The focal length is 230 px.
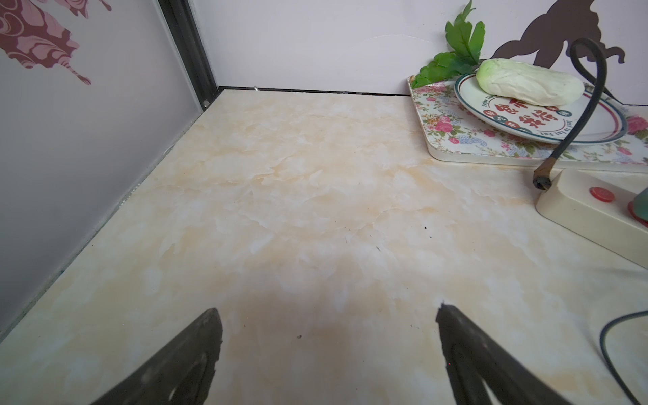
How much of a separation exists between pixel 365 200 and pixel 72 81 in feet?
1.079

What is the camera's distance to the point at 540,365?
0.142 meters

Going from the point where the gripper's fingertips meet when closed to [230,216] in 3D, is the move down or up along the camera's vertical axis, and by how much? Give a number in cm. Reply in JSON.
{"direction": "up", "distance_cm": 3.2}

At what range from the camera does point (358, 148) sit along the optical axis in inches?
11.19

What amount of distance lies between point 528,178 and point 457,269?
0.154 meters

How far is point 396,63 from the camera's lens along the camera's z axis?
1.282 feet

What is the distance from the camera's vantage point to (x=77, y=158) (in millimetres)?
240

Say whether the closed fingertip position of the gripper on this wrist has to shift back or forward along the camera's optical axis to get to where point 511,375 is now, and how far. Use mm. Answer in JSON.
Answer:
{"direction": "back", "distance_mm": 34}

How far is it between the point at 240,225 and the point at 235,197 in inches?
1.40

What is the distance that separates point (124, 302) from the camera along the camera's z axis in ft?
0.543

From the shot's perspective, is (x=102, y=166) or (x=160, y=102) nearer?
(x=102, y=166)

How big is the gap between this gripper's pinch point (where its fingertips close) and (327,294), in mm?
77

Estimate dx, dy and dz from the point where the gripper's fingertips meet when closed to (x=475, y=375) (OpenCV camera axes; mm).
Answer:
(51, 7, -18)

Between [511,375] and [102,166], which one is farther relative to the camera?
[102,166]

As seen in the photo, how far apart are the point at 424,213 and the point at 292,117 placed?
22.0 centimetres

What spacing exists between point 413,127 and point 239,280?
27.7 centimetres

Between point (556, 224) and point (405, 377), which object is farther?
point (556, 224)

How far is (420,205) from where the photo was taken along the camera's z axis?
22.5cm

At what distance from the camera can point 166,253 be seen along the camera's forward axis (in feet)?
0.627

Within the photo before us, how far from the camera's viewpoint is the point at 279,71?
418 mm

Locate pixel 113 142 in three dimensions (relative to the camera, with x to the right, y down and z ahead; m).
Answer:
(-0.257, -0.060, 0.274)

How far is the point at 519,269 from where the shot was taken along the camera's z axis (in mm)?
183

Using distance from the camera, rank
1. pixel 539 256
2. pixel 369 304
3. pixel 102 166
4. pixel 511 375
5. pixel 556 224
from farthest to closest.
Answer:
pixel 102 166 > pixel 556 224 > pixel 539 256 > pixel 369 304 > pixel 511 375

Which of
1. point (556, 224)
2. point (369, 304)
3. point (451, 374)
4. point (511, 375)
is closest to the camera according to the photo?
point (511, 375)

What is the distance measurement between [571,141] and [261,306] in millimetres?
345

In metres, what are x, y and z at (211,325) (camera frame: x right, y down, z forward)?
(-0.045, 0.048, 0.089)

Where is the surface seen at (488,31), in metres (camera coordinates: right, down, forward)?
(0.256, -0.241, 0.355)
